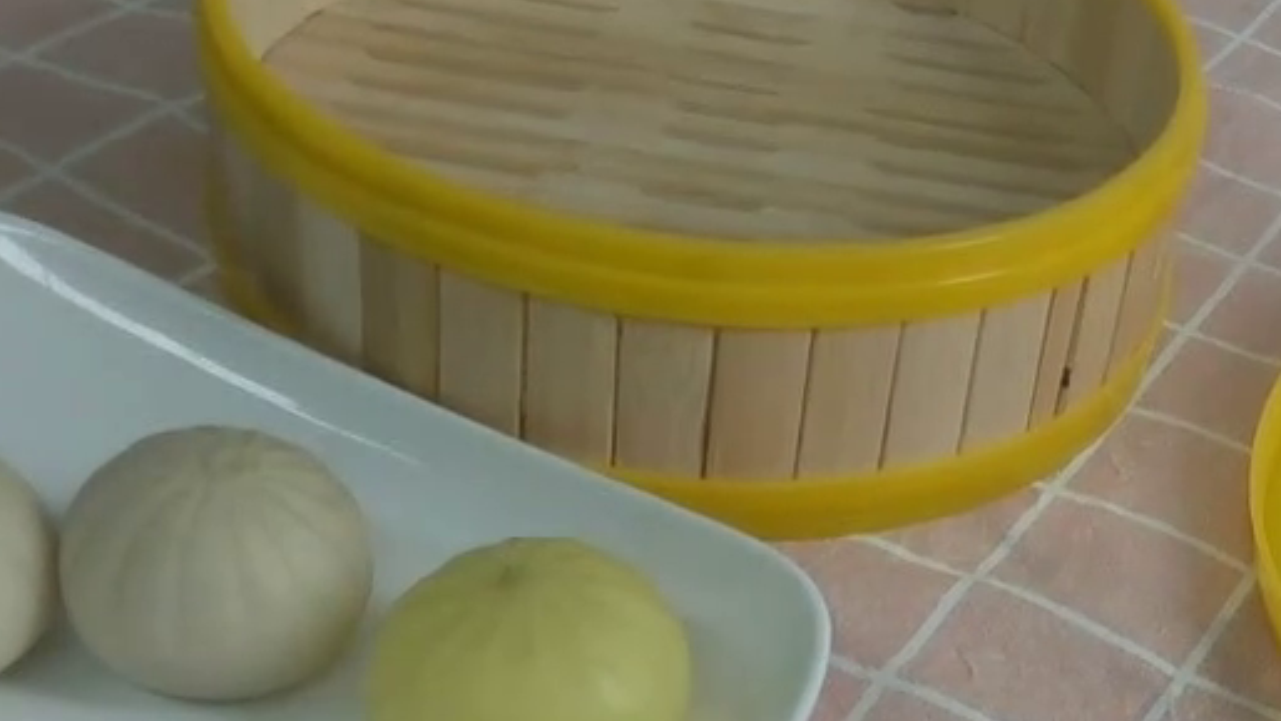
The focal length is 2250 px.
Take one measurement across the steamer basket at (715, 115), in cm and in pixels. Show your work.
Actual size ~ 21.0 cm
Opposite edges: (203, 18), (1169, 275)
Size in the image = sqrt((1169 - 203)**2 + (275 - 18)**2) = 1000 px
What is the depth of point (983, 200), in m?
0.541
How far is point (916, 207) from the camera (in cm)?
53.2
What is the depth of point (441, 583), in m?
0.384
